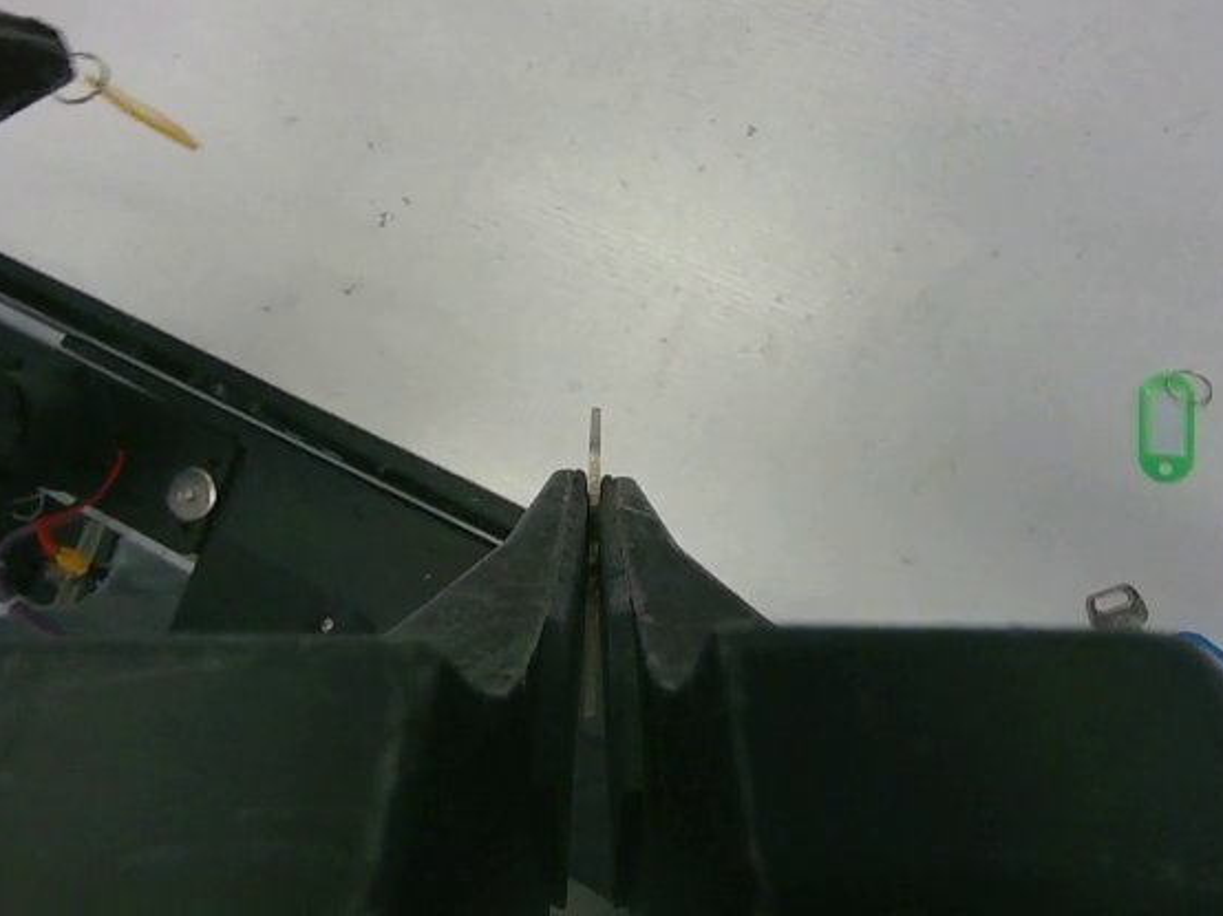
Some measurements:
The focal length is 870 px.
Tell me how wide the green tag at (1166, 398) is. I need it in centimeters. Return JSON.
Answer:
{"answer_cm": 2.4}
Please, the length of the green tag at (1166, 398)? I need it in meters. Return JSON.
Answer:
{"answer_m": 0.049}
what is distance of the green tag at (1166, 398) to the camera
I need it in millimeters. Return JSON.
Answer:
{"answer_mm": 392}
